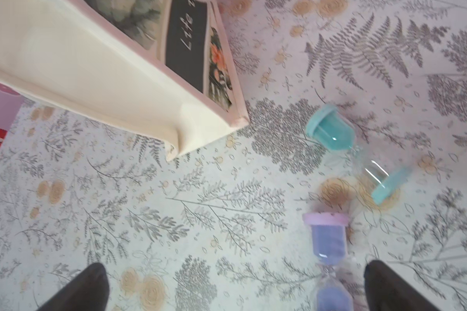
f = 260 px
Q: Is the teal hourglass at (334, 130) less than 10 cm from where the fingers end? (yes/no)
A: no
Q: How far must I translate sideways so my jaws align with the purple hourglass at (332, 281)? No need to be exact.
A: right by 9 cm
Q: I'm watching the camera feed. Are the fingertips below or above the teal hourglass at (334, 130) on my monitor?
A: below
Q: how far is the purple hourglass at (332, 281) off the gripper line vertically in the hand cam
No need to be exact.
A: down by 13 cm
